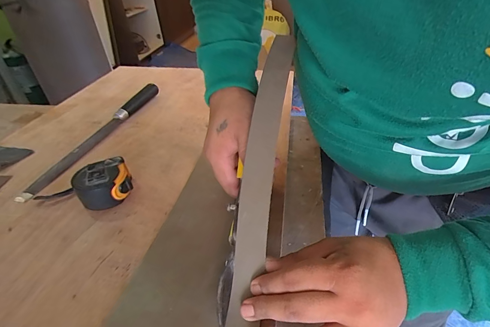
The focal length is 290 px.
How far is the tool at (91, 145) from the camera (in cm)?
47.3
